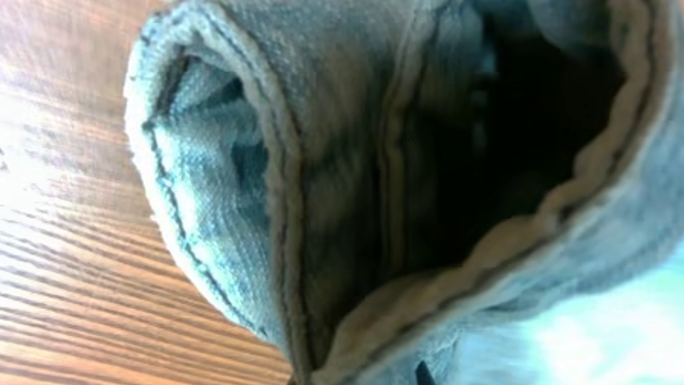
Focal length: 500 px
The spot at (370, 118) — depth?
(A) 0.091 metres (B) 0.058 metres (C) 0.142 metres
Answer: (A)
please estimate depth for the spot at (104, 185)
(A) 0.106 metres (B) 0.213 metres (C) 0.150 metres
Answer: (B)
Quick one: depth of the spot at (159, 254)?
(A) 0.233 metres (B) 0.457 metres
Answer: (A)
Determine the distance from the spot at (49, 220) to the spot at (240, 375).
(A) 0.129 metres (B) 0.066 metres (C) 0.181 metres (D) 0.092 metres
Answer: (A)
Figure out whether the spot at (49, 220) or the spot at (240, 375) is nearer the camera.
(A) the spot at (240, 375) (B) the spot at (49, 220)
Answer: (B)
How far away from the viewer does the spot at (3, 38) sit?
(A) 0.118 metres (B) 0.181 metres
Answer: (B)
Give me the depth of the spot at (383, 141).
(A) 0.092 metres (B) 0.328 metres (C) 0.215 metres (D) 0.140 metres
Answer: (A)
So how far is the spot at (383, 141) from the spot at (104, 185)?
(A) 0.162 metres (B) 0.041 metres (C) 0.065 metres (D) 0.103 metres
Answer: (A)
